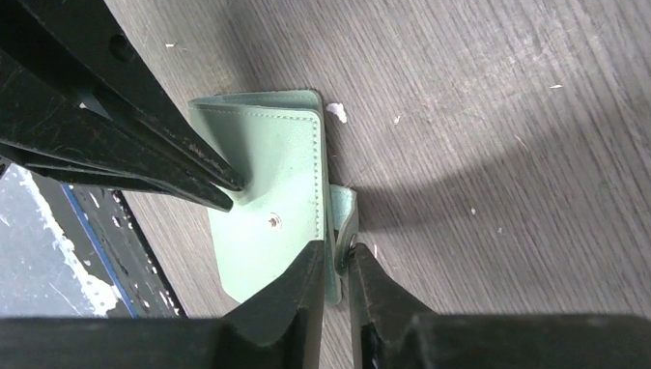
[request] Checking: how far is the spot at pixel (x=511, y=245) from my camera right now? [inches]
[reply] 5.9 in from the camera.
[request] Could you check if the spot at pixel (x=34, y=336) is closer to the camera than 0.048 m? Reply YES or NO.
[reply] YES.
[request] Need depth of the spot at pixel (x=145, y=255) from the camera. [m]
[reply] About 0.304 m.
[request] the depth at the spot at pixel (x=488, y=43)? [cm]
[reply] Roughly 13.5 cm.
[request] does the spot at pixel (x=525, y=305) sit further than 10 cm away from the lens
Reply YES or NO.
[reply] YES.
